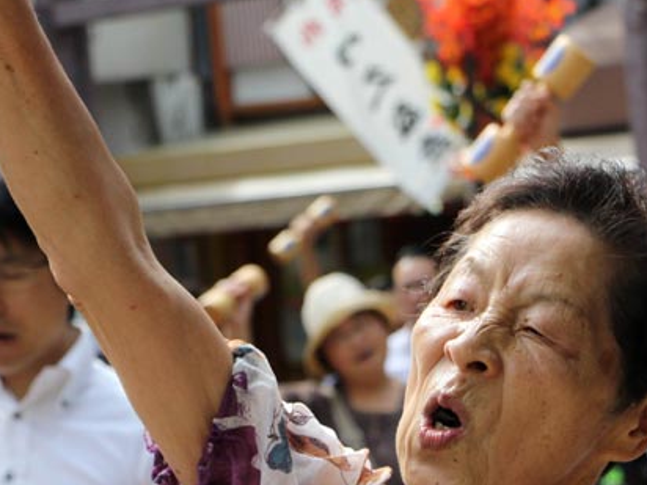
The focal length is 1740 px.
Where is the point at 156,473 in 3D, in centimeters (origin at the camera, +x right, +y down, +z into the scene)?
(-17, 23, 178)

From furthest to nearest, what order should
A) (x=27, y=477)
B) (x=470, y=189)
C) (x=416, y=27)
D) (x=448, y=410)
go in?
(x=416, y=27) > (x=470, y=189) > (x=27, y=477) > (x=448, y=410)

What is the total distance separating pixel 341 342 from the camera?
18.6 feet

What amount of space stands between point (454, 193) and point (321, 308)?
450 centimetres

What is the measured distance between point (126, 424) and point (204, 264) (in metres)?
10.4

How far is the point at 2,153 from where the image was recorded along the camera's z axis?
1.69 metres

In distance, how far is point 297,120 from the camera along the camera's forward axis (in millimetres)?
13483

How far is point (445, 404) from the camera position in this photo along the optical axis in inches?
67.2

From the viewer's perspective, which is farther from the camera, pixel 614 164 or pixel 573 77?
pixel 573 77

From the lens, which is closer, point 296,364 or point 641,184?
point 641,184

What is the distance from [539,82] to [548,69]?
1.9 inches

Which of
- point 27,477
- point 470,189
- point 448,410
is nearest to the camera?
point 448,410

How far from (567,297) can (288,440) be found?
316mm

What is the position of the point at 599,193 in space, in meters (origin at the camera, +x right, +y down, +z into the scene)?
(0.29, -0.05, 1.81)

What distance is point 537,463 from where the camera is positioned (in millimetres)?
1726

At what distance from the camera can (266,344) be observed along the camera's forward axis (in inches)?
534

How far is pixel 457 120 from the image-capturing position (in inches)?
279

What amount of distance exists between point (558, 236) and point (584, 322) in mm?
96

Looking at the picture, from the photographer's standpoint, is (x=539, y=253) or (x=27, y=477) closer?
(x=539, y=253)

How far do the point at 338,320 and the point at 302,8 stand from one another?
190 centimetres

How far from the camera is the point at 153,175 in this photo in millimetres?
13107

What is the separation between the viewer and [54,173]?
168 centimetres

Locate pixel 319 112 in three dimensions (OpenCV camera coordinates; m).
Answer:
(-0.03, -1.00, 13.40)
